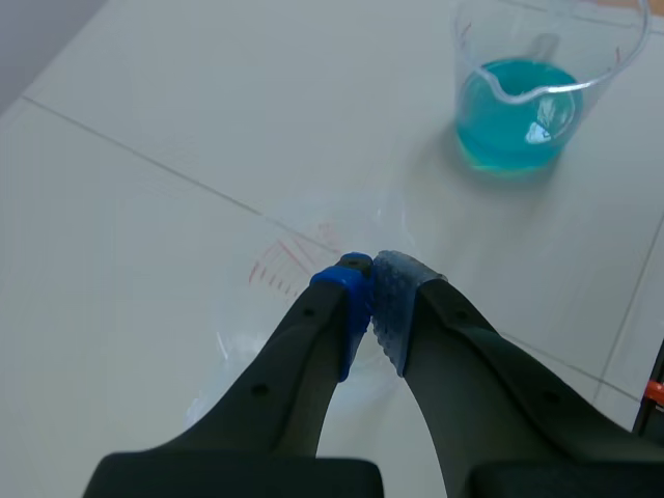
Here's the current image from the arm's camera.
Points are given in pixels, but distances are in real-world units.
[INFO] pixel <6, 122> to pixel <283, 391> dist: 45 centimeters
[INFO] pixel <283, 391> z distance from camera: 7 centimeters
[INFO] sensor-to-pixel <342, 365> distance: 11 centimeters
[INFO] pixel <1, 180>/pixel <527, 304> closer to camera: Pixel <527, 304>
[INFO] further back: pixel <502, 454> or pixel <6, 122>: Pixel <6, 122>
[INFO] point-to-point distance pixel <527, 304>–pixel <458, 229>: 6 centimeters
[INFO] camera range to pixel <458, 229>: 26 centimeters
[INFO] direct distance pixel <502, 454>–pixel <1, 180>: 44 centimeters
